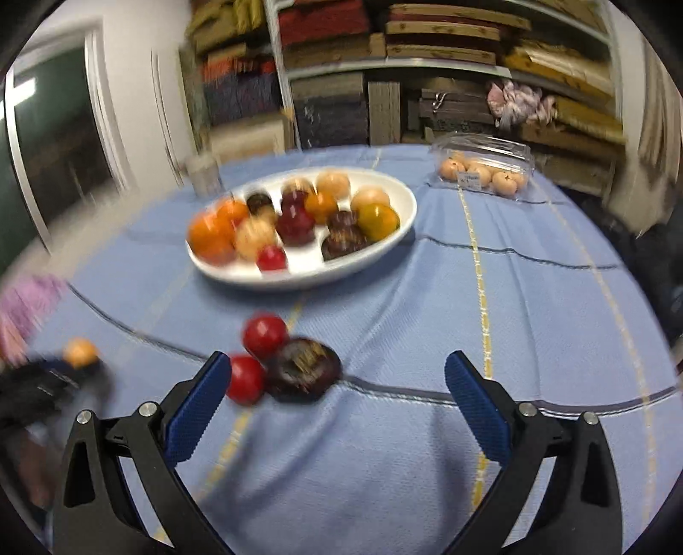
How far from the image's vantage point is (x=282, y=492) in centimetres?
10.7

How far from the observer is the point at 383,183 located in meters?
0.324

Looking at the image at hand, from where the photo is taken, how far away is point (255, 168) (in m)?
0.584

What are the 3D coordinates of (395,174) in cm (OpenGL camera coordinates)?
(10.2, 18.6, -42.7)

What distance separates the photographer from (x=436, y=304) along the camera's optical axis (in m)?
0.199

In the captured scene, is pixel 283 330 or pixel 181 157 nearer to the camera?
pixel 283 330

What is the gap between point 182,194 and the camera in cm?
53.6

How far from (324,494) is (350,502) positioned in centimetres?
1.5

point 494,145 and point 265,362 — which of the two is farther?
point 494,145

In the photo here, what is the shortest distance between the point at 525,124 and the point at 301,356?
1323mm

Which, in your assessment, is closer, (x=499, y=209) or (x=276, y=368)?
(x=276, y=368)

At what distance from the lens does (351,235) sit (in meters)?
0.228

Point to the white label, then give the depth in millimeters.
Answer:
[468,180], 352 millimeters

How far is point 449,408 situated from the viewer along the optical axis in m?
0.134

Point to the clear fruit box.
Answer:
[485, 165]

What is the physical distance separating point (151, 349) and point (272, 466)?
0.160m

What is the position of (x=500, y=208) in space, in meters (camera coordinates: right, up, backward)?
(0.230, 0.103, -0.309)

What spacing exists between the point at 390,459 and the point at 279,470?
0.204 feet

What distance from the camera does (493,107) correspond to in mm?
862
